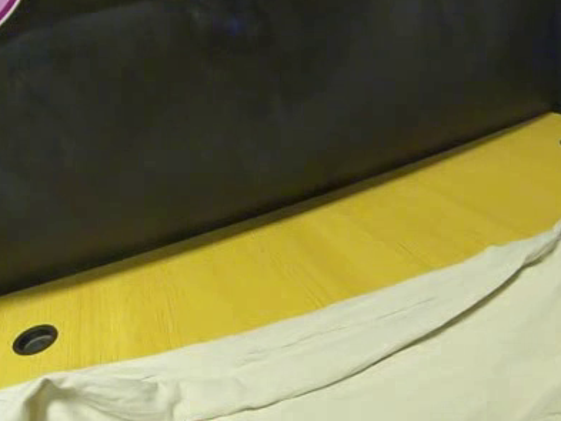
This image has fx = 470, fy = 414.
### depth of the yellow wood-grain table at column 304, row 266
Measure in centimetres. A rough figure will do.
48 cm

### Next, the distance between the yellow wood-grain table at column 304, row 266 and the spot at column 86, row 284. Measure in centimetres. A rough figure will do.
25 cm

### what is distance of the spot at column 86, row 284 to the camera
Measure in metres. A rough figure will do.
0.49 m

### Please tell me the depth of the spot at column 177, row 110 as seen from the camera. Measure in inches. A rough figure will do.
18 in

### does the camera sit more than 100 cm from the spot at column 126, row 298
no

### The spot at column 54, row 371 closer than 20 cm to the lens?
no

